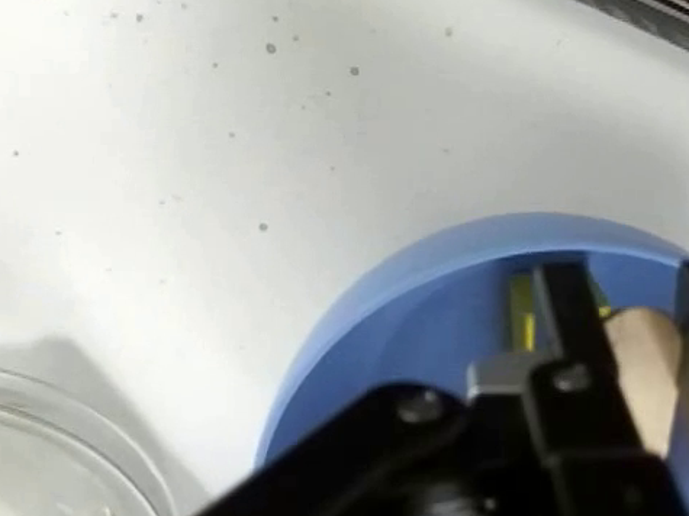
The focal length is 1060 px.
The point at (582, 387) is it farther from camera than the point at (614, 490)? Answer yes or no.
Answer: Yes.
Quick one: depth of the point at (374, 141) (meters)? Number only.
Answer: 0.329
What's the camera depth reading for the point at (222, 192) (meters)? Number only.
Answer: 0.337
